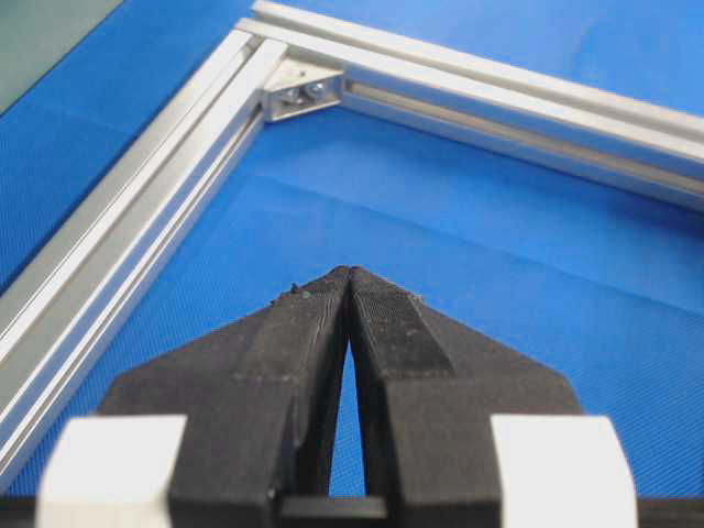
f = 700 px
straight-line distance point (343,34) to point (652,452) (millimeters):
210
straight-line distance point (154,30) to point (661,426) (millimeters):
295
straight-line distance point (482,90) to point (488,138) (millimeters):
21
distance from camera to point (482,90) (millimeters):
293
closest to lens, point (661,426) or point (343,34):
point (661,426)
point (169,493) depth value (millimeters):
62
